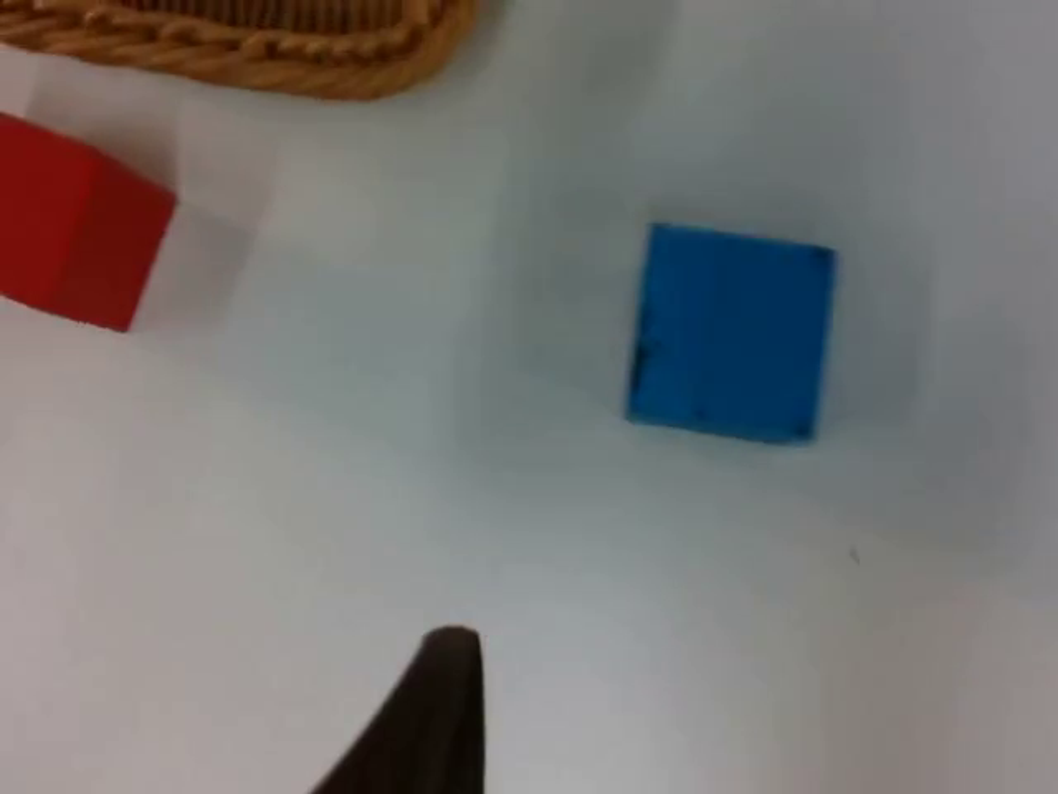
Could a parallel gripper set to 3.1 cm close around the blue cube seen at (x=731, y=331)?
No

